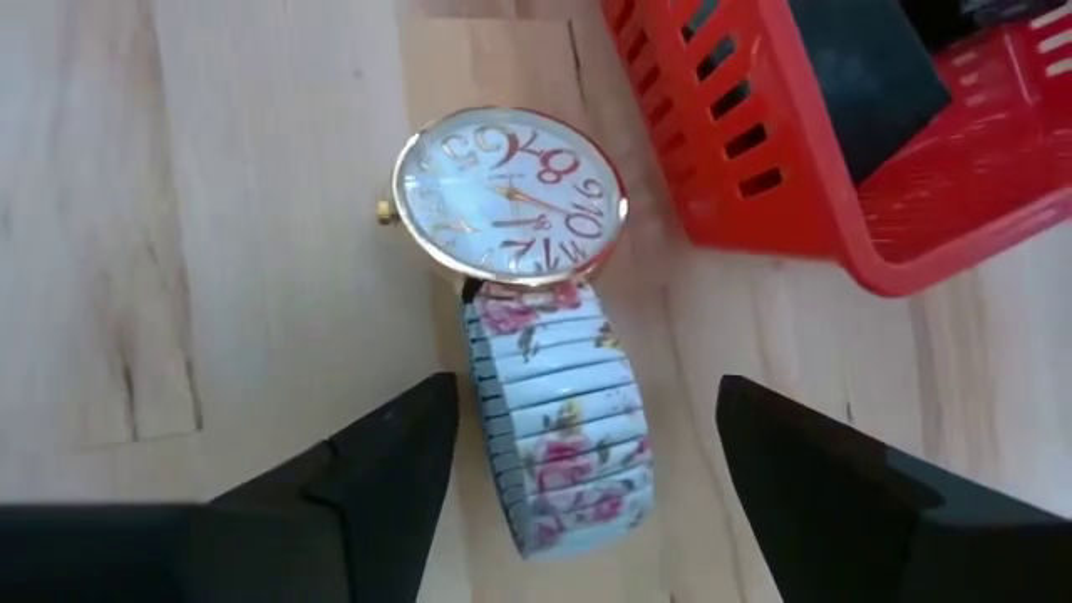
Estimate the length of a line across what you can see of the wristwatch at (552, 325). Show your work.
Actual span ≈ 7.7 cm
Opposite edges: (462, 109), (635, 525)
Span in pixels = sqrt((635 - 462)^2 + (525 - 109)^2) = 451 px
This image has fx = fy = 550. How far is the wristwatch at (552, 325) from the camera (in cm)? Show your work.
Distance from the camera = focal length * actual span / span in pixels = 550 * 7.7 / 451 = 9.4 cm
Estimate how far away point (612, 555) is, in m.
0.119
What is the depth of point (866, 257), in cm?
7.0
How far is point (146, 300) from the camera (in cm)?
9.8
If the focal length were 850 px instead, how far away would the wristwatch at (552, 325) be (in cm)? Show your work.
Distance from the camera = focal length * actual span / span in pixels = 850 * 7.7 / 451 = 14.5 cm
